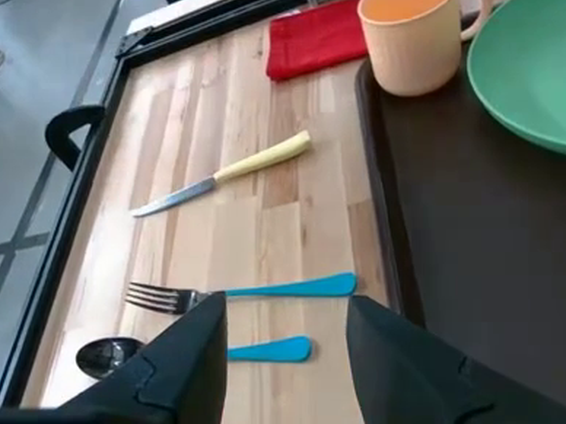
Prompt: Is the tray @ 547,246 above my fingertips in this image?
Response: yes

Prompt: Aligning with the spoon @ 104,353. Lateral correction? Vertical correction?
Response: 13.5 centimeters left and 17.0 centimeters down

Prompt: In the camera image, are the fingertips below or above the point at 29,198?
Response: below

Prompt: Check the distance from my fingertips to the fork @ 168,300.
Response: 33.1 centimeters

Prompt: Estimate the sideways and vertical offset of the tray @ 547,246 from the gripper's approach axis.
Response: 19.3 centimeters right and 6.0 centimeters down

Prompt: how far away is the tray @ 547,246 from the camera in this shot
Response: 32.3 centimeters

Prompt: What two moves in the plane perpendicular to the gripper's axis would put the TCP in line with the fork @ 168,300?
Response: 8.6 centimeters left and 14.3 centimeters down

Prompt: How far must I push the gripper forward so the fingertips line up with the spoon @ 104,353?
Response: 24.3 centimeters

